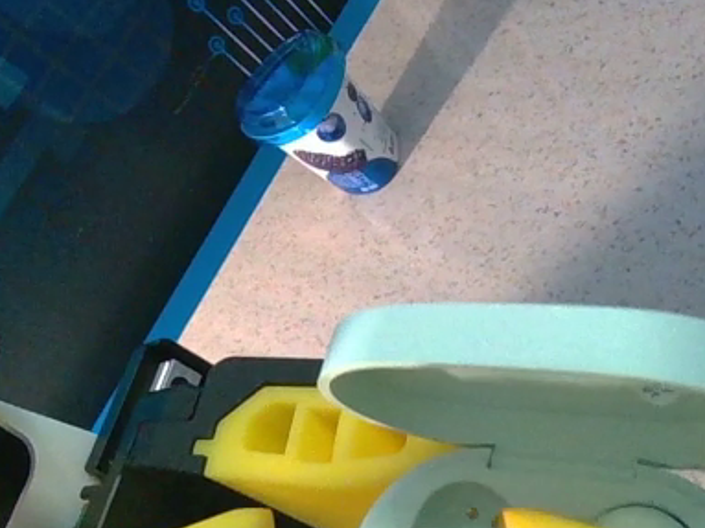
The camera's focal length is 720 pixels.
1. What's the camera's distance to pixel <549, 223>?
44.0 cm
2. What's the camera's distance to pixel <494, 284>?
44.3 cm
3. What's the camera's distance to pixel <48, 19>?
62.4 cm
4. What's the camera's distance to pixel <133, 24>?
66.8 cm
5. What's the camera's distance to pixel <427, 131>?
57.1 cm
6. What's the camera's distance to pixel <521, 519>?
8.4 cm
7. distance camera pixel <623, 505>
9.3 cm
